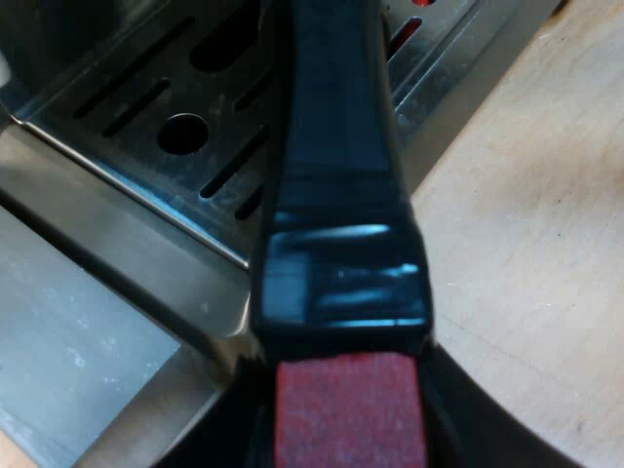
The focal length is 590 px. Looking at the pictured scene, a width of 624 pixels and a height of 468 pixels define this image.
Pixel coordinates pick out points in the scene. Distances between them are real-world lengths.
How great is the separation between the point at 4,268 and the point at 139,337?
0.055m

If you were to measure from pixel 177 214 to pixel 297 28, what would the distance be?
0.345 feet

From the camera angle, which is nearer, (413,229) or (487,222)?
(413,229)

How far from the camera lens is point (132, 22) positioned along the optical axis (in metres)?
0.245

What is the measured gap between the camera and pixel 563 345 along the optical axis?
0.228m

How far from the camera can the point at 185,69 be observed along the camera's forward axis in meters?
0.233

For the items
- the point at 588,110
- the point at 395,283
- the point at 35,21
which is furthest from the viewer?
the point at 588,110

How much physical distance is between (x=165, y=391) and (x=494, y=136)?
0.188 m

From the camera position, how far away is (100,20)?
0.234 metres

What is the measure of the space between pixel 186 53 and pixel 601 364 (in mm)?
200

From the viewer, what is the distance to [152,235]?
0.655ft

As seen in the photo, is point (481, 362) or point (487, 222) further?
point (487, 222)

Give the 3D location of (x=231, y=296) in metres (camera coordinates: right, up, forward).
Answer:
(-0.028, -0.015, 0.188)

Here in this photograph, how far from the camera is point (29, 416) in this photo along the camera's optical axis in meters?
0.174

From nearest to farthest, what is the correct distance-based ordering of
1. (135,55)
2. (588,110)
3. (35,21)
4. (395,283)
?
(395,283) < (35,21) < (135,55) < (588,110)

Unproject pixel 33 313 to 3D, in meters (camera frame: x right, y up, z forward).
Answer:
(-0.091, -0.021, 0.191)

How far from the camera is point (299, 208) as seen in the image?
0.090 metres

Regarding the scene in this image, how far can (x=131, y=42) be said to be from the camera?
0.792ft

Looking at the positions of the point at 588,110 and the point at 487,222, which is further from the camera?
the point at 588,110

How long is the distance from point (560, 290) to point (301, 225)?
0.596 feet

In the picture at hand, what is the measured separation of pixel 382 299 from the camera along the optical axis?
8.4 cm

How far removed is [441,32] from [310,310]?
18.9 centimetres

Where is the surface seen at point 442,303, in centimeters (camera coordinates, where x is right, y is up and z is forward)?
(4.9, -2.2, 23.9)
